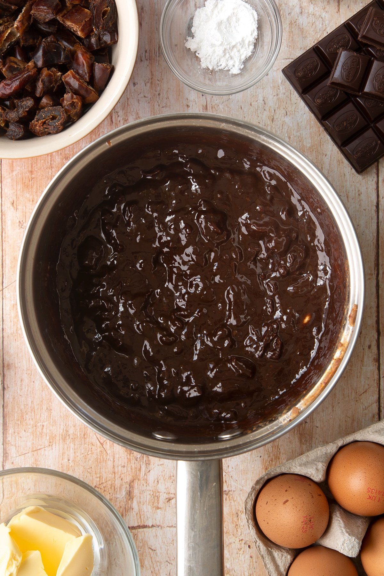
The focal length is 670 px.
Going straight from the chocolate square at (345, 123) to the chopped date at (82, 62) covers 0.17 m.
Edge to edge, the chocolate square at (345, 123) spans 0.02 m.
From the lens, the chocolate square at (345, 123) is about 0.42 m away.
